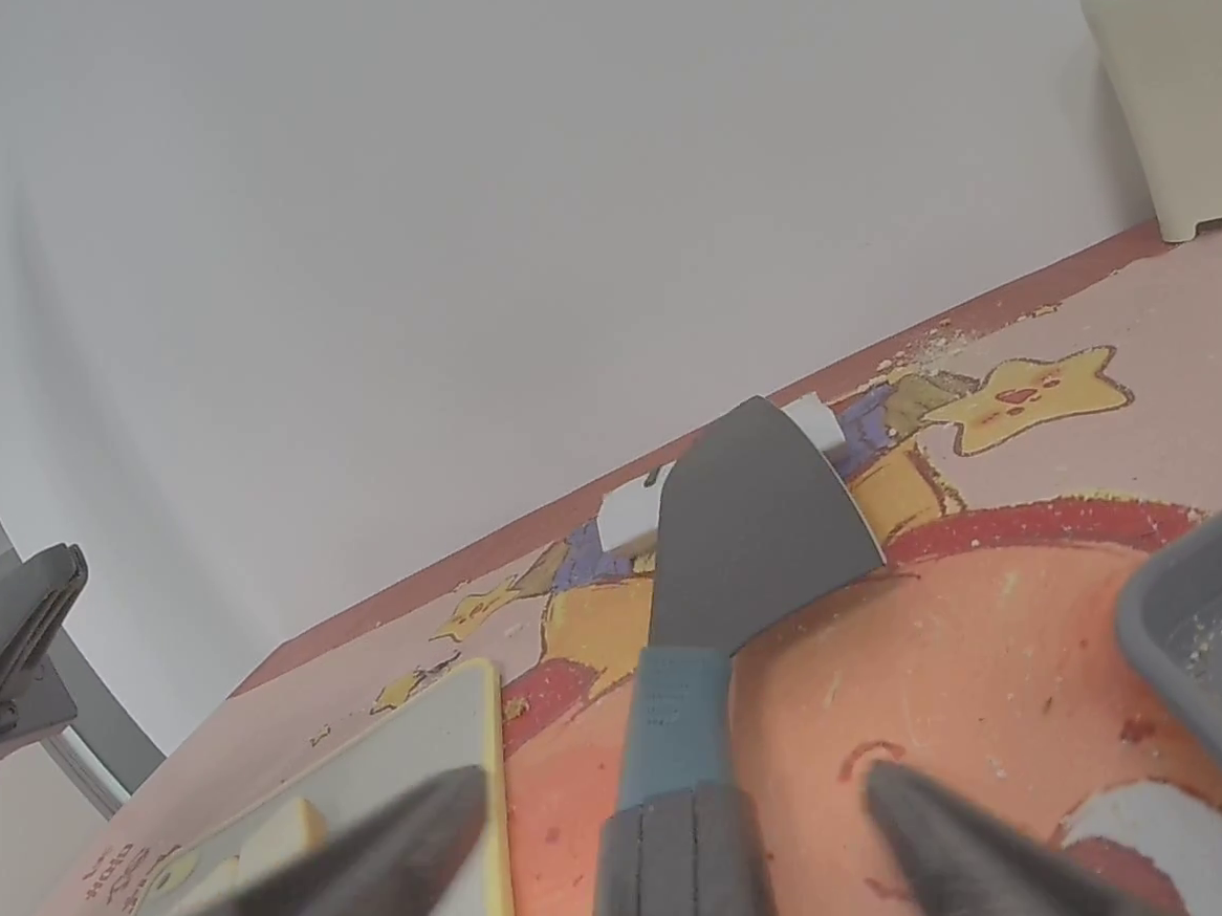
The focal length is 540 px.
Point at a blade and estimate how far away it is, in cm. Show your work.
Position in the image: (761, 530)
Edge pixels: (655, 577), (834, 470)
Size in pixels = √((834 − 655)² + (577 − 470)²) = 209 px
Physical size ≈ 5.9 cm
Distance from the camera = focal length × physical size / size in pixels = 540 × 5.9 / 209 = 15.2 cm
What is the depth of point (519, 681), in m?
0.21
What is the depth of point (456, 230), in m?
0.38
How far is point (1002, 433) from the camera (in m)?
0.18
